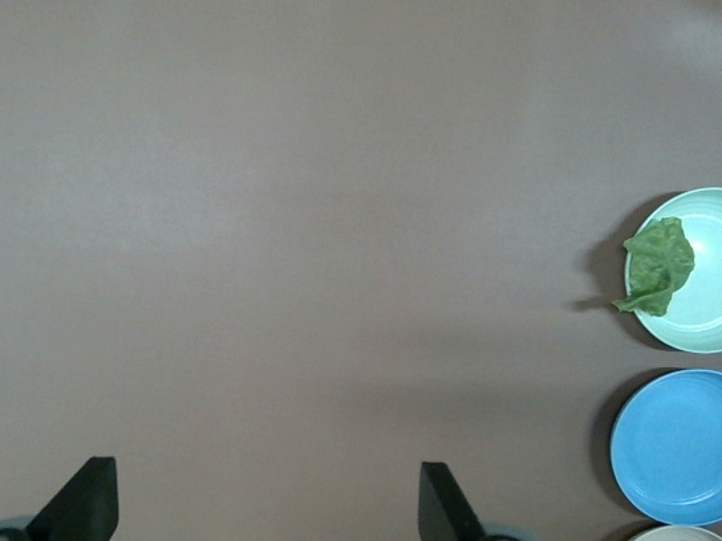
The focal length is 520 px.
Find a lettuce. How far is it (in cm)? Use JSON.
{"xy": [658, 264], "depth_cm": 60.1}
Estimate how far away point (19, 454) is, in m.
0.65
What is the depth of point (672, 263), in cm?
60.4
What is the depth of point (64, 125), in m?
0.61
